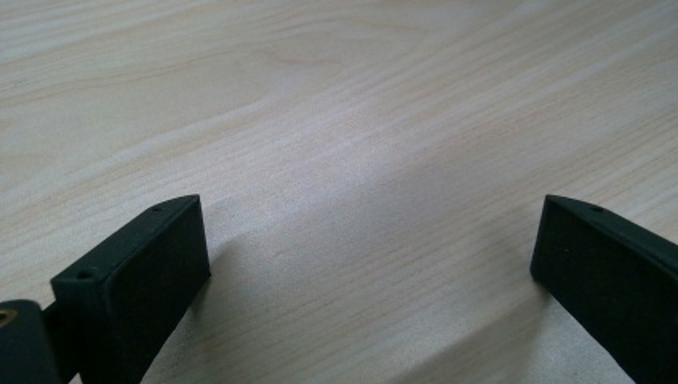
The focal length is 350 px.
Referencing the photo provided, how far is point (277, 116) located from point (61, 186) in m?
0.095

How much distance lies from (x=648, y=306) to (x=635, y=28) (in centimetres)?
19.7

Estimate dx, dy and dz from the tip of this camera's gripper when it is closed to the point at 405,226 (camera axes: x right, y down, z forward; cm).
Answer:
(1.6, 0.6, 2.2)

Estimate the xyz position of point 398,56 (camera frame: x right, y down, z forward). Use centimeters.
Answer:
(3.1, -7.0, 18.0)

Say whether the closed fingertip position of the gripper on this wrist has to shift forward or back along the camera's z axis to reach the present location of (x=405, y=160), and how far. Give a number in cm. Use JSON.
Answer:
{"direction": "forward", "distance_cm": 3.6}

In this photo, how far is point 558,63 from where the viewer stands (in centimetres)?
17.8

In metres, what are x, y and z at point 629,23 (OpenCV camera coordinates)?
(0.162, -0.095, 0.193)

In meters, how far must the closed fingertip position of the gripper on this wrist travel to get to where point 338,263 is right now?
0.026

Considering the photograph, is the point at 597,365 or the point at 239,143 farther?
the point at 239,143

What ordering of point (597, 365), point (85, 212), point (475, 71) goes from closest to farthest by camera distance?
point (597, 365) < point (85, 212) < point (475, 71)

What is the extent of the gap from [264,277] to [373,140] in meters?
0.074

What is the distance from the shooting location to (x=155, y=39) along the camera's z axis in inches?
7.27

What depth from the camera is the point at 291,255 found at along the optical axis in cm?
13.0

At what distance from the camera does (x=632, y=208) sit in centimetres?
13.9

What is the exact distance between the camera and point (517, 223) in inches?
5.36

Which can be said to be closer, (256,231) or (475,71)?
(256,231)

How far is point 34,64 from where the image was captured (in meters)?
0.176

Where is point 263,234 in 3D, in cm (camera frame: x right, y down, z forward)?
(-2.9, 1.6, 13.4)

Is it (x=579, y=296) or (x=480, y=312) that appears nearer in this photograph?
(x=579, y=296)

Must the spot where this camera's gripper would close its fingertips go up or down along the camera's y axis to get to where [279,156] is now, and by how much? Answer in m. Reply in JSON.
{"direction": "up", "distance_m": 0.023}

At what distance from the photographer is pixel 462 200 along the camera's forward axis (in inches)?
5.55

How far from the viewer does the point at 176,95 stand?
0.167 meters

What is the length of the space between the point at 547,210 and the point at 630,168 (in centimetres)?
9.0

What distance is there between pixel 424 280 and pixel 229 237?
75mm

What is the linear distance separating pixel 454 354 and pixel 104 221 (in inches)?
5.47

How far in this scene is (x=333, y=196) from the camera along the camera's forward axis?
0.465ft

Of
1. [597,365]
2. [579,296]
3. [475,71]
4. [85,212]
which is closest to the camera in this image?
[579,296]
